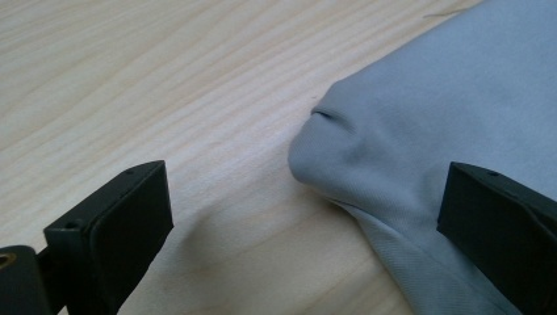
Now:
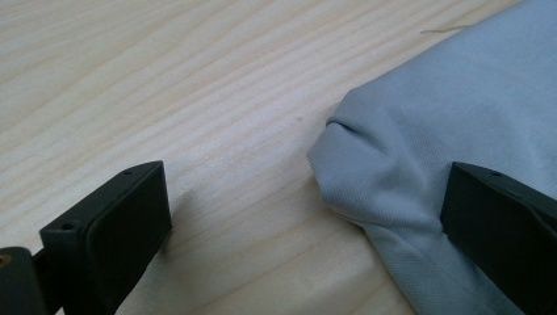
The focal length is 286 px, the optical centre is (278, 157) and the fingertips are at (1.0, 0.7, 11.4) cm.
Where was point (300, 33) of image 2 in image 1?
[310, 23]
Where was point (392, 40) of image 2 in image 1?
[397, 24]
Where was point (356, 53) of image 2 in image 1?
[364, 38]
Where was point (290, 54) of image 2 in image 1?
[301, 43]
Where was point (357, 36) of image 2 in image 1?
[365, 22]
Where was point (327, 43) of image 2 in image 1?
[336, 31]
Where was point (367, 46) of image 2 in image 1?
[374, 31]
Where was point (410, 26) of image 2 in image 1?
[414, 12]
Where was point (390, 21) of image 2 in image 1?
[395, 8]
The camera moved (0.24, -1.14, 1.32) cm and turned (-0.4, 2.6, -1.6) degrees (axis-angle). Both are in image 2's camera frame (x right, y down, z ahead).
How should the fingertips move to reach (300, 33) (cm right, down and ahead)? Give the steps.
Match in image 1: (310, 23)
Lens distortion: small
With the camera's turn undone = (310, 23) rotated by (0.4, -2.6, 1.6) degrees = (301, 22)
Parallax in y = 22 - 33 = -11 px
Pixels from centre = 22 - 157 = -135 px
Depth = (focal length × move down - pixels from centre × move ahead) / parallax = (286 × (-1.14) - (-135) × 1.32) / (-11) = (-326.04 - (-178.2)) / (-11) = -147.84 / (-11) = 13.4 cm
Right of the camera = (x - centre x) × depth / focal length = (300 - 278) × 13.4 / 286 = 1.0 cm
Down from the camera = (y - centre y) × depth / focal length = (33 - 157) × 13.4 / 286 = -5.8 cm
From the fingertips = (right, down, depth) - fingertips = (1.0, -5.8, 13.4) - (1.0, 0.7, 11.4) = (0.0, -6.5, 2.0) cm
Would closing now pinch that exact spot? no
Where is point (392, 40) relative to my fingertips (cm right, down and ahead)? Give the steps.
Match in image 1: (397, 24)
Lens distortion: small
With the camera's turn undone = (397, 24) rotated by (0.4, -2.6, 1.6) degrees = (386, 27)
Parallax in y = 27 - 40 = -13 px
Pixels from centre = 27 - 157 = -130 px
Depth = (focal length × move down - pixels from centre × move ahead) / parallax = (286 × (-1.14) - (-130) × 1.32) / (-13) = (-326.04 - (-171.6)) / (-13) = -154.44 / (-13) = 11.9 cm
Right of the camera = (x - centre x) × depth / focal length = (392 - 278) × 11.9 / 286 = 4.7 cm
Down from the camera = (y - centre y) × depth / focal length = (40 - 157) × 11.9 / 286 = -4.9 cm
From the fingertips = (right, down, depth) - fingertips = (4.7, -4.9, 11.9) - (1.0, 0.7, 11.4) = (3.7, -5.6, 0.5) cm
Would closing now pinch that exact spot? no
